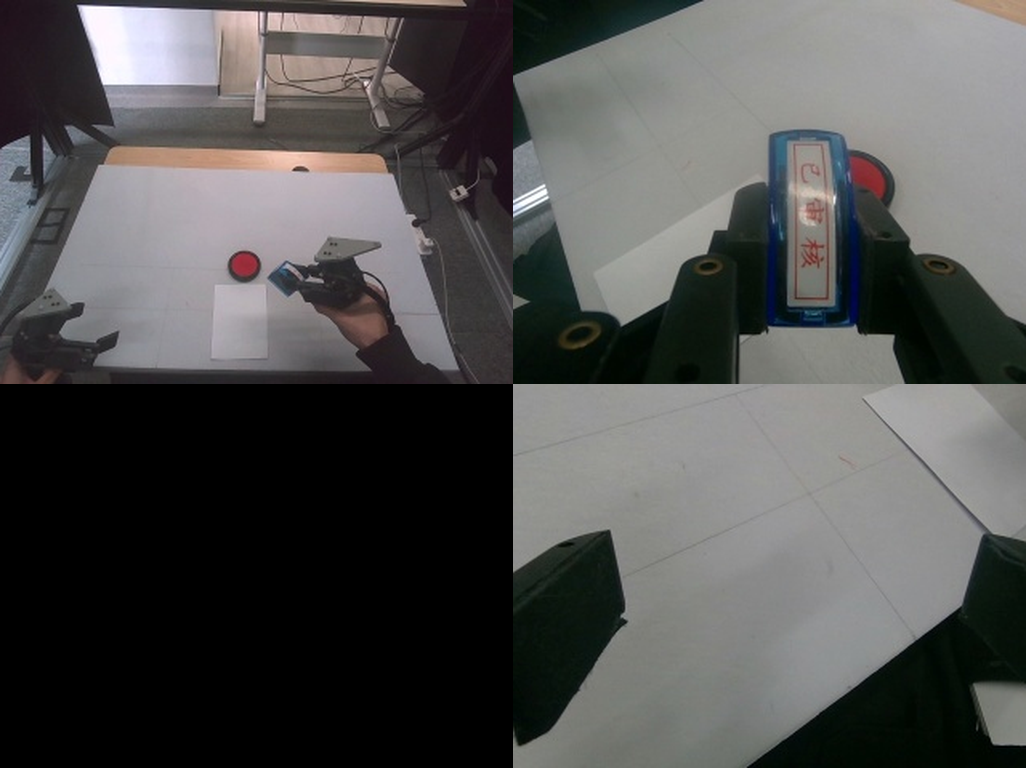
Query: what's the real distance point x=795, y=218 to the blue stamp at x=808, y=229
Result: Roughly 4 millimeters
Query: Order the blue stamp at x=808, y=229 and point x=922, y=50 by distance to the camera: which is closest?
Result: The blue stamp at x=808, y=229
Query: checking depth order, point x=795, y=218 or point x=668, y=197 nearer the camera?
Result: Point x=795, y=218
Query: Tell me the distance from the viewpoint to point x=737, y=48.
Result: Roughly 417 millimeters
